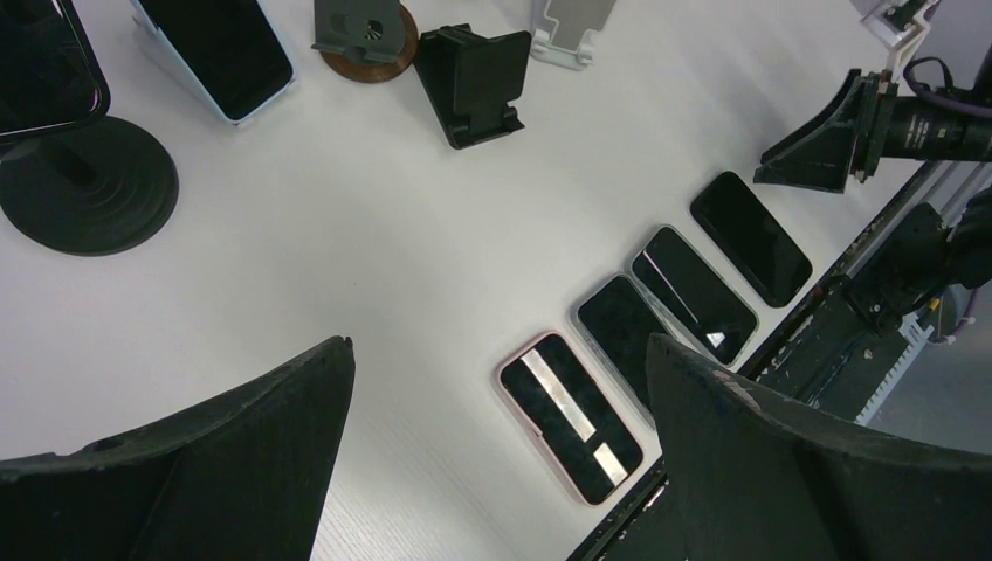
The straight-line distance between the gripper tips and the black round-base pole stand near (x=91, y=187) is 0.389 m.
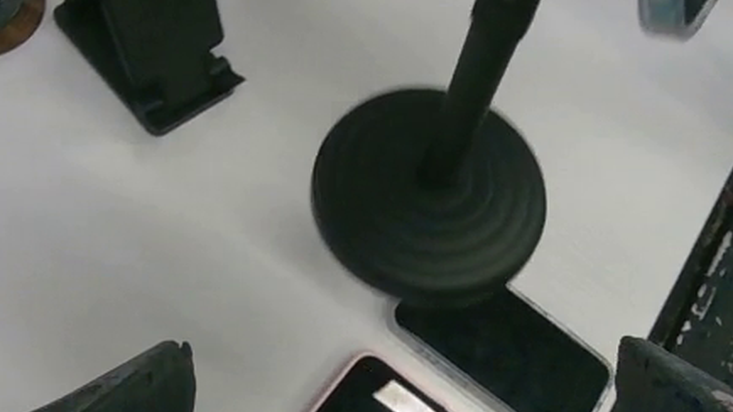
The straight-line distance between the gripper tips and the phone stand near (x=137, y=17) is 0.341 m.
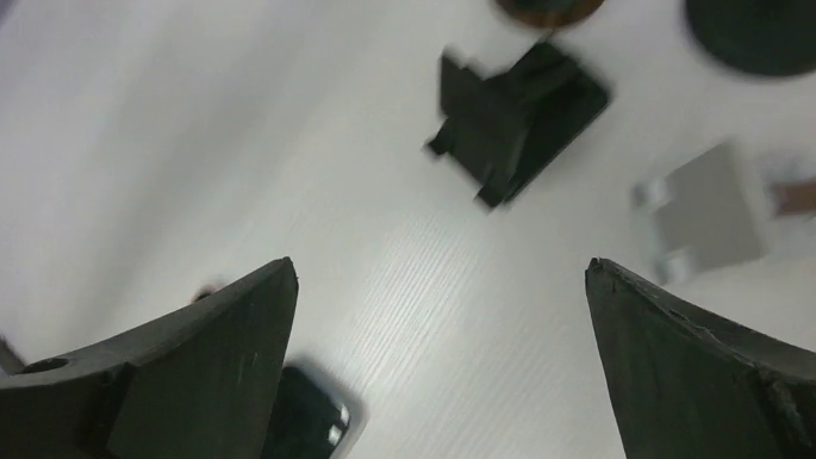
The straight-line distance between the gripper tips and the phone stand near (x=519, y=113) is 0.146 m.
